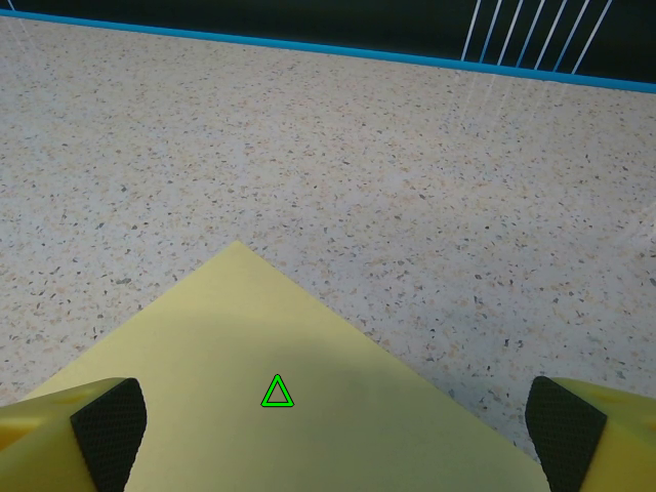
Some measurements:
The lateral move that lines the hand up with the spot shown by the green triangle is 2.5 cm to the left.
